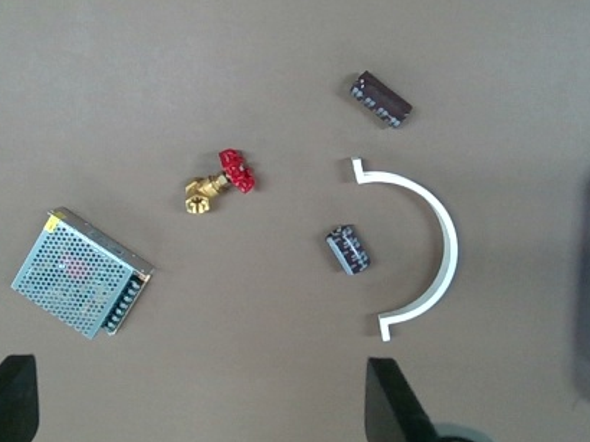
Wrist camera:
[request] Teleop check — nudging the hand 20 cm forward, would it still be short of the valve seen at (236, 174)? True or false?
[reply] True.
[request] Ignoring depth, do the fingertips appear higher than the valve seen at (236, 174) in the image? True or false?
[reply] False.
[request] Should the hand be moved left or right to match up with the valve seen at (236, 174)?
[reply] Right.
